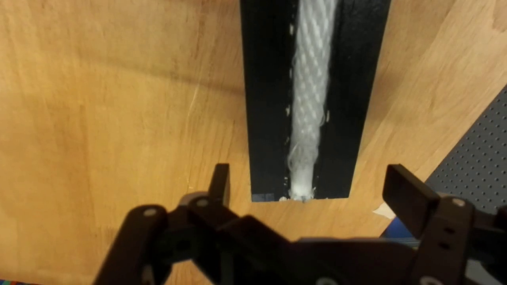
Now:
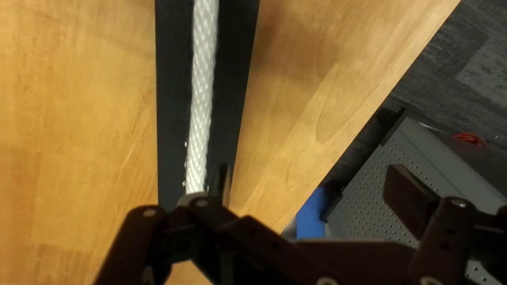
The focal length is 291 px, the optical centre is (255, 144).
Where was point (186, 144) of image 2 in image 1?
[291, 30]
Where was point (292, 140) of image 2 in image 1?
[449, 33]
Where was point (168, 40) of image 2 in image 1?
out of view
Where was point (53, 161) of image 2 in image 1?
[101, 117]
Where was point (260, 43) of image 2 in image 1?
out of view
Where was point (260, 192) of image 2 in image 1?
[387, 134]
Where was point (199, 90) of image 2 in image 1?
out of view
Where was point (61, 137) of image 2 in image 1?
[104, 79]
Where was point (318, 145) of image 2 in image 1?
[495, 35]
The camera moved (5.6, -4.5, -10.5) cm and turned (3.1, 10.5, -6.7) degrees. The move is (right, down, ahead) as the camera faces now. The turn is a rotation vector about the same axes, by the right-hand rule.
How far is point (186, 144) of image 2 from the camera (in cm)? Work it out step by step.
Same point in image 1: (291, 30)
Lens distortion: small
Corrected for the turn = (291, 30) rotated by (-3.1, -10.5, 6.7) degrees = (249, 51)
Parallax in y = 51 - 144 = -93 px
Pixels from centre = 51 - 144 = -93 px
Depth = (focal length · move down - pixels from centre · move ahead) / parallax = (291 · (-4.5) - (-93) · (-10.5)) / (-93) = (-1309.5 - 976.5) / (-93) = -2286 / (-93) = 24.6 cm
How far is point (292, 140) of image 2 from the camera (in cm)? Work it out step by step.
Same point in image 1: (449, 33)
Lens distortion: small
Corrected for the turn = (449, 33) rotated by (-3.1, -10.5, 6.7) degrees = (386, 78)
Parallax in x = 386 - 292 = 94 px
Pixels from centre = 386 - 255 = 131 px
Depth = (focal length · move right - pixels from centre · move ahead) / parallax = (291 · 5.6 - 131 · (-10.5)) / 94 = (1629.6 - (-1375.5)) / 94 = 3005.1 / 94 = 32.0 cm
